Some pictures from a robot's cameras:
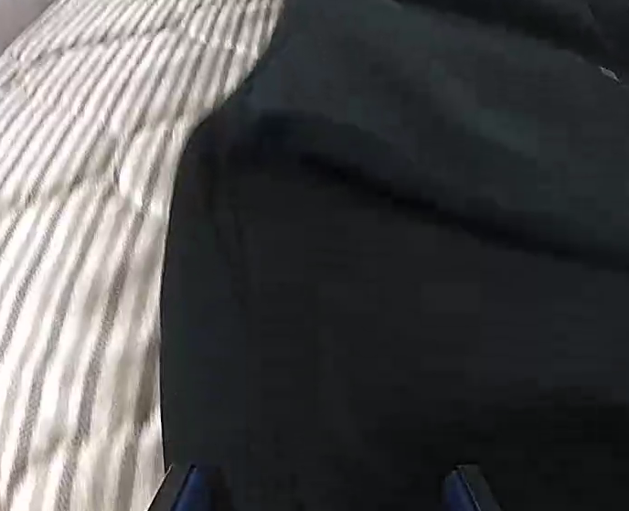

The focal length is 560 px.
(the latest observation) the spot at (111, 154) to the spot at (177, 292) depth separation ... 2.3 inches.
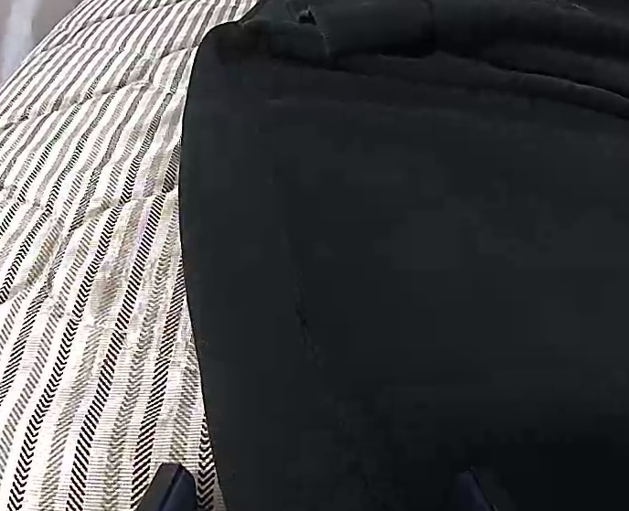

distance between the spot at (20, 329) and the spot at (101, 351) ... 1.2 inches.
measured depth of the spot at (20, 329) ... 5.9 inches.
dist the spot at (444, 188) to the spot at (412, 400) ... 3.2 inches.
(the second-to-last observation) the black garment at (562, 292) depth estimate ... 6.8 inches.
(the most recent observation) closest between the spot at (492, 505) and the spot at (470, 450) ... The spot at (492, 505).
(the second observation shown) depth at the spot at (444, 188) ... 7.2 inches.
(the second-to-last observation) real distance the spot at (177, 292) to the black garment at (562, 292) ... 4.8 inches.
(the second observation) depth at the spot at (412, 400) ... 5.0 inches.
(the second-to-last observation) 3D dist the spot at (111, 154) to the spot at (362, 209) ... 4.0 inches.
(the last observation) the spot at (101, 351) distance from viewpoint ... 5.7 inches.
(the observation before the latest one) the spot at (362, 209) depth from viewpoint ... 7.2 inches.
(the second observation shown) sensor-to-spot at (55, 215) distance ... 7.5 inches.
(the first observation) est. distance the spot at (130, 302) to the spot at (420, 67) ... 6.3 inches.
